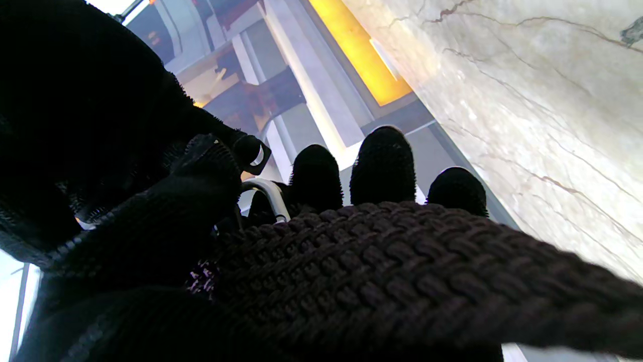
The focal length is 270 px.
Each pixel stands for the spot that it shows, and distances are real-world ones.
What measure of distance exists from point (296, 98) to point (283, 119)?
5.4 cm

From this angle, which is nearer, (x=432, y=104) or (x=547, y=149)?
(x=547, y=149)

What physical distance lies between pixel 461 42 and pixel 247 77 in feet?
1.62

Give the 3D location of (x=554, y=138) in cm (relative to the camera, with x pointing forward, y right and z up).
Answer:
(21.2, 18.7, 4.0)

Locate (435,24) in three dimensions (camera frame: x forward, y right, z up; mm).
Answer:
(289, 128, 175)

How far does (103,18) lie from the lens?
0.12 meters

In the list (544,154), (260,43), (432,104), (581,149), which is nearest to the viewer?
(581,149)

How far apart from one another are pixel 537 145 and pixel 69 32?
0.32 m

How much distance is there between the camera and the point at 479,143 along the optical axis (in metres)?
0.35

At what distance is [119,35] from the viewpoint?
0.420ft

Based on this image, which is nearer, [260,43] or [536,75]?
[536,75]

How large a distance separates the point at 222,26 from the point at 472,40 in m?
0.70

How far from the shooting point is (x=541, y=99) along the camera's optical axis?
0.20 meters

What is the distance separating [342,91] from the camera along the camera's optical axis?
539mm

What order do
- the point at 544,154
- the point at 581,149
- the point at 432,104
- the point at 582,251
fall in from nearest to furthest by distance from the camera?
the point at 581,149
the point at 544,154
the point at 582,251
the point at 432,104

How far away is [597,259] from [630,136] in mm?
150

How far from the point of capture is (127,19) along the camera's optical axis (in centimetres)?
87.5

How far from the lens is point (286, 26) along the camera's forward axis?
2.146 ft

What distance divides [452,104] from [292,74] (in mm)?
356

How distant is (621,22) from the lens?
12.4 cm

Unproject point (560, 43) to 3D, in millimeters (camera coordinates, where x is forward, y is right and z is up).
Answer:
(161, 147, 87)

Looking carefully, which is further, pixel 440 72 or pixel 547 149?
pixel 440 72

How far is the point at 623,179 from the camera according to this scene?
169 mm
